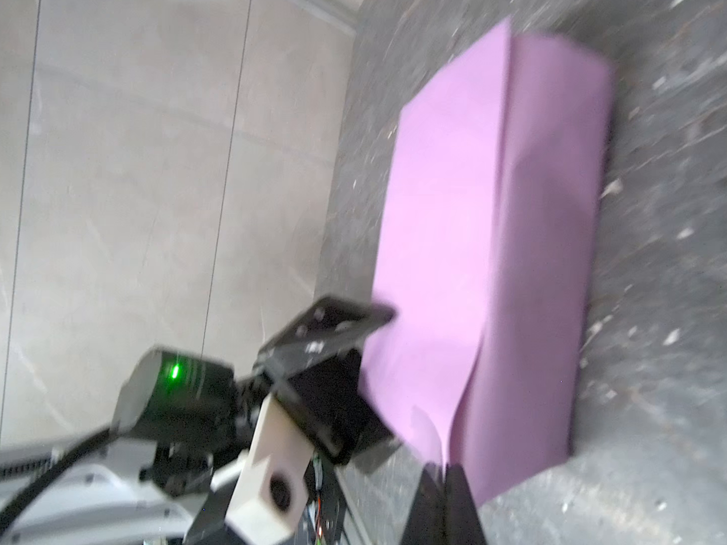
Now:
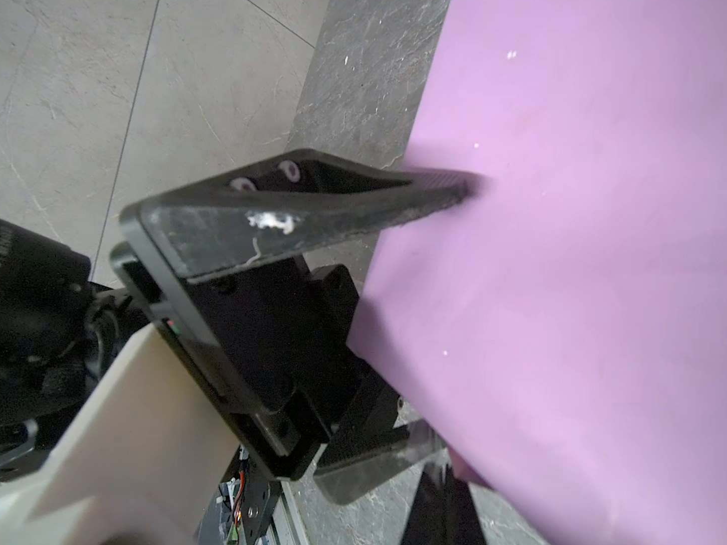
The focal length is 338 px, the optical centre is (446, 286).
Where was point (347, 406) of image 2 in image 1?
[367, 424]
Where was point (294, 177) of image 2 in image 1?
[321, 318]
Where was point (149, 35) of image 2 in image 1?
[223, 192]
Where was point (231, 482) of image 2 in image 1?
[312, 506]
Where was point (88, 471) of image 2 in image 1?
[261, 450]
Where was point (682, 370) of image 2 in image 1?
[427, 381]
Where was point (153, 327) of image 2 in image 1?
[271, 396]
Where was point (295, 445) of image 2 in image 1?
[341, 447]
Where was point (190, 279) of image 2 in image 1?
[287, 376]
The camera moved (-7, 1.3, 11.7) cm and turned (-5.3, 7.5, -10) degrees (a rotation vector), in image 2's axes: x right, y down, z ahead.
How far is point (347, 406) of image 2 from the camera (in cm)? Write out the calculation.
Match in image 1: (367, 424)
Lens distortion: small, but non-square pixels can throw off triangulation
Estimated depth ≈ 15.2 cm
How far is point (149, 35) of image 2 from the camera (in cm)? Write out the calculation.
Match in image 1: (223, 192)
Lens distortion: small, but non-square pixels can throw off triangulation
Estimated depth ≈ 45.6 cm
